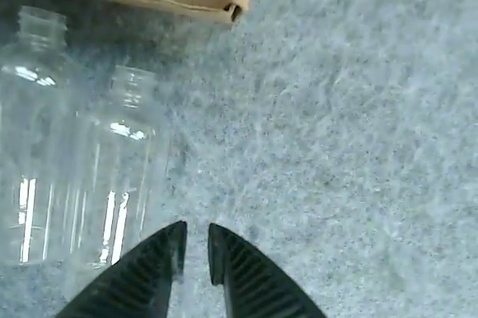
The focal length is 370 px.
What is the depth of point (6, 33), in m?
0.177
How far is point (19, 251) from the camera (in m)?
0.201
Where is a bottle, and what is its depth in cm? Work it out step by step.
Pixel: (25, 150)
Edges: (17, 263), (36, 8)
Apparent size = √((36 − 17)² + (263 − 8)²) = 256 px
Actual size ≈ 13.3 cm
Distance = focal length × actual size ÷ apparent size = 370 × 13.3 ÷ 256 = 19.2 cm
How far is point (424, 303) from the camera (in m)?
0.214
